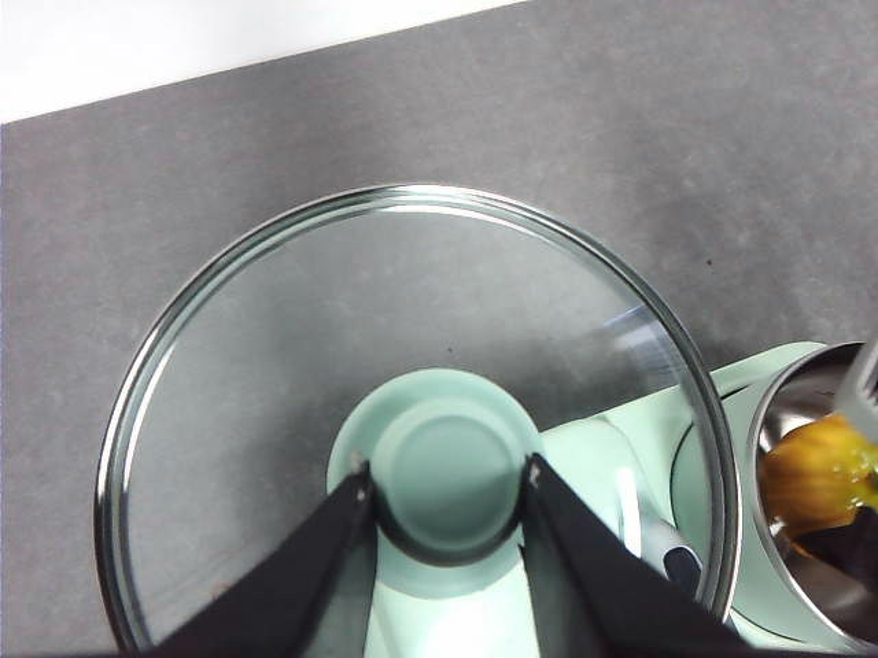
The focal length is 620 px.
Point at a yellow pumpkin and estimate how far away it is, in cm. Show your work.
Pixel: (818, 473)
Edge pixels: (808, 424), (832, 526)
Apparent span = √((832 − 808)² + (526 − 424)²) = 105 px
True span ≈ 5.5 cm
Distance = focal length × true span / apparent span = 620 × 5.5 / 105 = 32.5 cm
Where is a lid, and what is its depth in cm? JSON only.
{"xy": [364, 288], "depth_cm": 46.2}
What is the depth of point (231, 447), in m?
0.423
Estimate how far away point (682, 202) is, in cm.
51.8
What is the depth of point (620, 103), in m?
0.547
